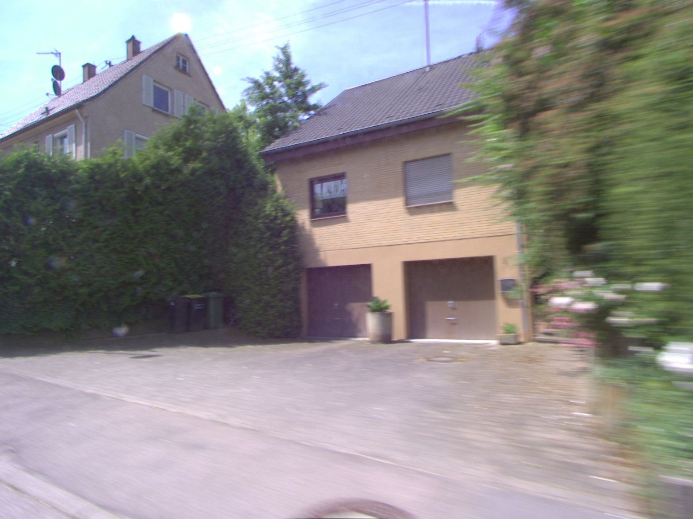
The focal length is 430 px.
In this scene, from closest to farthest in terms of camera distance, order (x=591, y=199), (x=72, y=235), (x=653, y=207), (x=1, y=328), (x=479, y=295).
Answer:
(x=653, y=207) → (x=591, y=199) → (x=1, y=328) → (x=72, y=235) → (x=479, y=295)

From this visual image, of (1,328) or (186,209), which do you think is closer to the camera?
(1,328)

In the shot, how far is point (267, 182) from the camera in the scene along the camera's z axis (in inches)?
574

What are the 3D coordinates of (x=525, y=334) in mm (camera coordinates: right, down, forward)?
(4275, 1742, 10281)

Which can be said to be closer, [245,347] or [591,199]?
[591,199]

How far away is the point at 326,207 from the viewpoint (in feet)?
50.3

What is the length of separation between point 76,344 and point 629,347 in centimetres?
1023

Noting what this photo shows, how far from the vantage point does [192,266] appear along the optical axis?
1264 cm

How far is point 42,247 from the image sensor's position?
30.8 ft

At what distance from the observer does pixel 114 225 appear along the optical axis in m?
10.7

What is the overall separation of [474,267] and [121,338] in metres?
9.27

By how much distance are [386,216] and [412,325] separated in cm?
310

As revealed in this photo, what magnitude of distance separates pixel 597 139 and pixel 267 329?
10.1m

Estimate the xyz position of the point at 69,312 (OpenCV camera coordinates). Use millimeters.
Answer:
(-6554, 1212, 9831)

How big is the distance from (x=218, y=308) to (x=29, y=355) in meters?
5.71

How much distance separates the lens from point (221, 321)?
12817 mm

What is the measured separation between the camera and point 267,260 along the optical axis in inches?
488

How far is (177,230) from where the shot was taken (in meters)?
11.9

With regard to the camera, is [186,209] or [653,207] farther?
[186,209]

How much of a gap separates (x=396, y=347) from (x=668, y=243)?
7.96m

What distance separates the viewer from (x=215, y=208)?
1281 cm

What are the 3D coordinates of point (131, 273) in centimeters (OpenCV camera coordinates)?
(-567, 37, 1100)

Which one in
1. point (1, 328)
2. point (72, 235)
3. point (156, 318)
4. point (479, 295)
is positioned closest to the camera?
point (1, 328)
